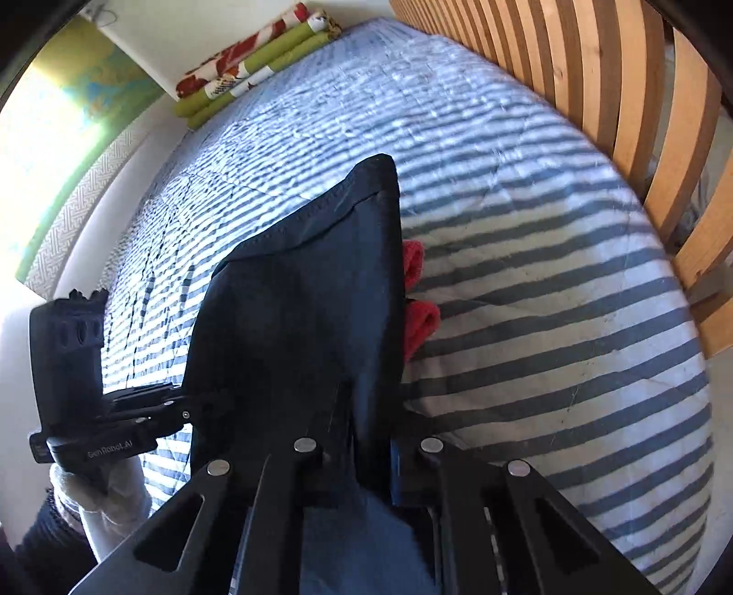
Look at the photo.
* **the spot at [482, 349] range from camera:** 15 centimeters
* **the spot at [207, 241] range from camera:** 33 centimeters
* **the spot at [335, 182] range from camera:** 26 centimeters
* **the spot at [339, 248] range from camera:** 14 centimeters
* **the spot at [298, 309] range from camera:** 16 centimeters
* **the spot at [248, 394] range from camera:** 17 centimeters
